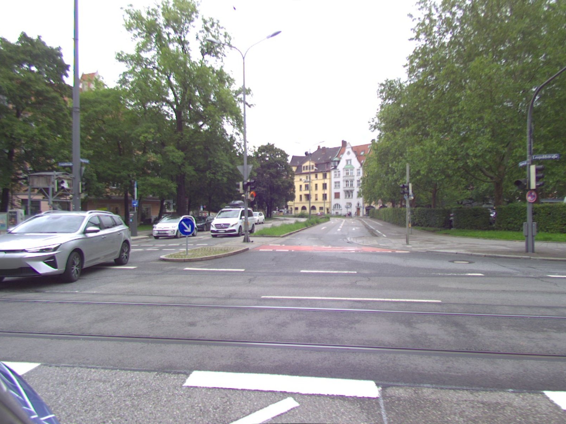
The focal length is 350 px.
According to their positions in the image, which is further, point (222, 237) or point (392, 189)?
point (392, 189)

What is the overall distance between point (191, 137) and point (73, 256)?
30809 mm

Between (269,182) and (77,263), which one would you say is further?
(269,182)

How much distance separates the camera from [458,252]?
1293 cm

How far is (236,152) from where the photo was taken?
45202mm

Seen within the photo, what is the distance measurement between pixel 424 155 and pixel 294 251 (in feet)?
39.6

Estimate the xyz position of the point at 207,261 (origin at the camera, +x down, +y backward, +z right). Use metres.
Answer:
(1.47, -10.79, -2.28)

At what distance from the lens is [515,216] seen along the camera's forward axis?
21.5 m

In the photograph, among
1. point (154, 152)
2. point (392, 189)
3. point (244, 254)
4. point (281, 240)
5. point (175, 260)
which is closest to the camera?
point (175, 260)

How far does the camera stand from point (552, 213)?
774 inches

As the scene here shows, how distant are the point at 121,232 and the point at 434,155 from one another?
57.0ft

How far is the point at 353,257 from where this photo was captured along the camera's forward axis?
11.7 meters

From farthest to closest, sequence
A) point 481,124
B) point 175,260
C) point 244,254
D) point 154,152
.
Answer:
1. point 154,152
2. point 481,124
3. point 244,254
4. point 175,260

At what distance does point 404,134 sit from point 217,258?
1918cm

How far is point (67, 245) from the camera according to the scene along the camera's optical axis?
25.7 ft

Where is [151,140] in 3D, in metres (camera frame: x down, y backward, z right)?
(-6.93, -35.54, -12.97)

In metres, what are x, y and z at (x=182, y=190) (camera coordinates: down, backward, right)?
(-2.39, -41.54, -11.71)

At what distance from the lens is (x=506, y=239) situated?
54.5 feet

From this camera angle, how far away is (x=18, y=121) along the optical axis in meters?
26.6

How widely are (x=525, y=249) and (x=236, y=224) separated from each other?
52.1 ft

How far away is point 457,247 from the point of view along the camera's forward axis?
44.4 ft

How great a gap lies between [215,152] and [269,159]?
3696 centimetres

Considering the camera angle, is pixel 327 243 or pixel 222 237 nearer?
pixel 327 243
